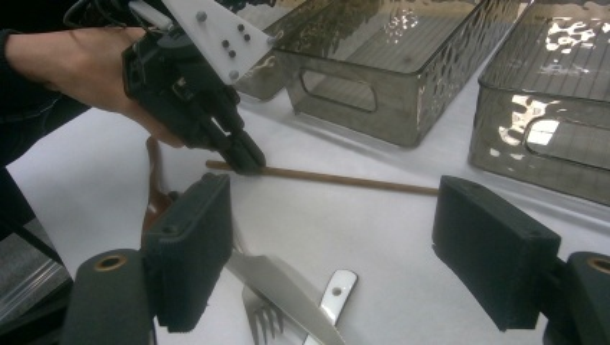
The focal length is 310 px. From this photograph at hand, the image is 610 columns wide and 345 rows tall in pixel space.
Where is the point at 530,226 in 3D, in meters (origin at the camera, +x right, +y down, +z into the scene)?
(0.049, 0.012, 0.068)

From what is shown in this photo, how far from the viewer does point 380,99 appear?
0.835 ft

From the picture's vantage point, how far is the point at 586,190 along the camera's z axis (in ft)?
0.66

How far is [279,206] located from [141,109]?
13.4 centimetres

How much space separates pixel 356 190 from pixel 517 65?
198 millimetres

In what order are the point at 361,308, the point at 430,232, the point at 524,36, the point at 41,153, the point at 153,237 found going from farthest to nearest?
the point at 41,153
the point at 524,36
the point at 430,232
the point at 361,308
the point at 153,237

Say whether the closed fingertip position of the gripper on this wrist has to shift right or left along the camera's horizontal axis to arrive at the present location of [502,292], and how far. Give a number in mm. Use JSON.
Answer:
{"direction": "right", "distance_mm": 36}

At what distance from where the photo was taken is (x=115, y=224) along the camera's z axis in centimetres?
30.3

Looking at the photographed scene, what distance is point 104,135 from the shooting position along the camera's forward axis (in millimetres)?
423

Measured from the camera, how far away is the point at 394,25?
42.8 centimetres

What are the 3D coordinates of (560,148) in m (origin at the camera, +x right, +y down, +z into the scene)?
(0.194, -0.018, 0.236)

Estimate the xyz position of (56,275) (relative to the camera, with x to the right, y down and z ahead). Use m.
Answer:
(-0.804, 0.334, 1.006)

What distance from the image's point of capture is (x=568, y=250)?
0.19 meters

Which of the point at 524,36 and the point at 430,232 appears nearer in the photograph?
the point at 430,232

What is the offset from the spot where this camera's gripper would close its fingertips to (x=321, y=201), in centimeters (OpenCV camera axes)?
(0.5, 1.8, 15.0)

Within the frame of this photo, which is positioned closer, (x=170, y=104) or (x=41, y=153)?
(x=170, y=104)

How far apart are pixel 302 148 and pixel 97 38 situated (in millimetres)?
189

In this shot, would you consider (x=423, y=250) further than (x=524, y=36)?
No

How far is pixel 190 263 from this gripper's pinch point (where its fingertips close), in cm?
5.6

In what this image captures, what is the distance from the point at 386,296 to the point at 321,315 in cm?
4.4

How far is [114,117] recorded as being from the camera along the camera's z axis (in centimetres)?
45.0

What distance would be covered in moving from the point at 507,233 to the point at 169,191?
1.011 feet

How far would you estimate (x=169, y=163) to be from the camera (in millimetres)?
348

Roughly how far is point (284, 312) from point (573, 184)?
206 millimetres

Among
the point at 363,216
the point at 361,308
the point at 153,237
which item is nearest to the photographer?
the point at 153,237

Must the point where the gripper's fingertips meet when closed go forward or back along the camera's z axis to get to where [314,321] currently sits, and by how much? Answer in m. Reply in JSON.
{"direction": "forward", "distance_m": 0.074}

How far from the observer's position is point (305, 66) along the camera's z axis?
11.29 inches
